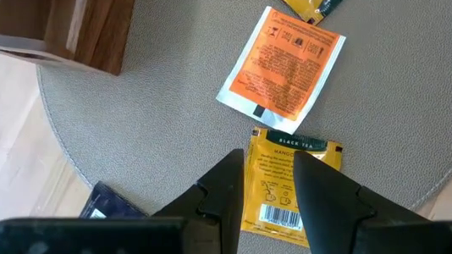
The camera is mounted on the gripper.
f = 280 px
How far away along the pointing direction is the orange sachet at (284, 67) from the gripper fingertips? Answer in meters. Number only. 0.111
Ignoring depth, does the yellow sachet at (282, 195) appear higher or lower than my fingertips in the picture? lower
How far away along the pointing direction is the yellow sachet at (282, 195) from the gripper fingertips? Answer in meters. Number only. 0.072
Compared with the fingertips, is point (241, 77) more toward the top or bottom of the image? top
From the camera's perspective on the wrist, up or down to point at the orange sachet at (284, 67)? up
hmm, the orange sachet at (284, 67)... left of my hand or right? right
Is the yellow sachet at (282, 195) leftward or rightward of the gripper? right
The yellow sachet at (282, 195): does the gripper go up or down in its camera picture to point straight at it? down
